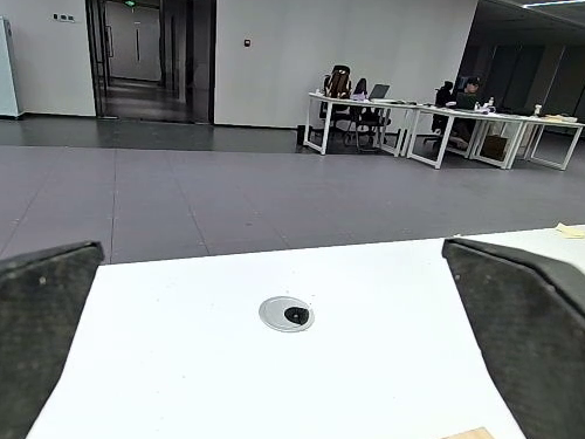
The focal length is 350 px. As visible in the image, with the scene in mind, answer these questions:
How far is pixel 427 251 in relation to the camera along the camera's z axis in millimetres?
613

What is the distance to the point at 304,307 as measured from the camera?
1.344ft

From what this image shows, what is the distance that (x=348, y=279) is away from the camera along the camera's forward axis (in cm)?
48.4

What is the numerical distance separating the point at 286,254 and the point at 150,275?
0.19 metres

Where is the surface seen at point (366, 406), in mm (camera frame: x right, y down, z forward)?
(62, 156, 286)

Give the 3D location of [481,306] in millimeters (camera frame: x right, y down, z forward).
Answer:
(43, 20, 80)

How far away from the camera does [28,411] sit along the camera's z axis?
6.6 cm

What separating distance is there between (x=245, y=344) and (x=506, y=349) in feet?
0.98

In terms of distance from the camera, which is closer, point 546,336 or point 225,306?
point 546,336

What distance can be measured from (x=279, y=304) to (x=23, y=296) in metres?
0.35

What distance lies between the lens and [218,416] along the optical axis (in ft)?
0.86

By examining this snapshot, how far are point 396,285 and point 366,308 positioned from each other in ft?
0.27

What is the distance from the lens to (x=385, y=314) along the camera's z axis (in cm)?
41.7

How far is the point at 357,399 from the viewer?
0.29m

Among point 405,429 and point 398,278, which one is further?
point 398,278

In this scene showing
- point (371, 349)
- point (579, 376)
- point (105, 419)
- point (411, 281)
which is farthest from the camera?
point (411, 281)

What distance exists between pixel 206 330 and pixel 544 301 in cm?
33.3

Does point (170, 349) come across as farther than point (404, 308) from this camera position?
No

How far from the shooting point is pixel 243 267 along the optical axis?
480 millimetres

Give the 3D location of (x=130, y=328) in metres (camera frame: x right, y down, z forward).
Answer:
(-0.158, 0.107, 0.342)

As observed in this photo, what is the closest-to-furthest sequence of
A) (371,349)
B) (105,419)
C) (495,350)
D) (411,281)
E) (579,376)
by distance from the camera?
(579,376) < (495,350) < (105,419) < (371,349) < (411,281)

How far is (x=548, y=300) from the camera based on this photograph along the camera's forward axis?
0.06 metres

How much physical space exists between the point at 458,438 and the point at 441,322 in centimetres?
18.9
